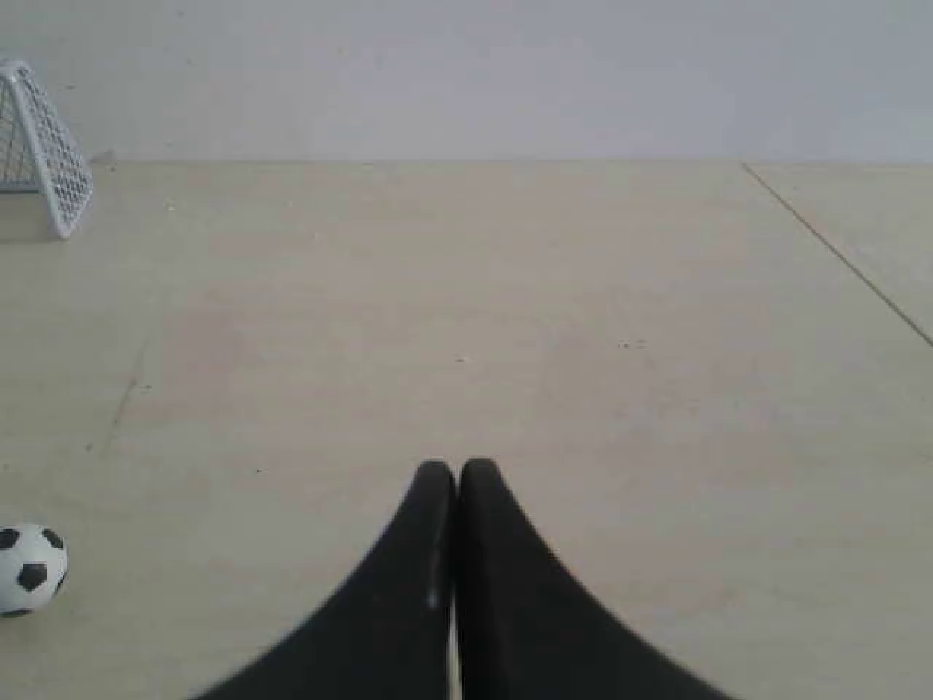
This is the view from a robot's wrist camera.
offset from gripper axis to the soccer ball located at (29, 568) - Left: 6.5 in and down: 4.5 in.
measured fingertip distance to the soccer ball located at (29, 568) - 9.4 in.
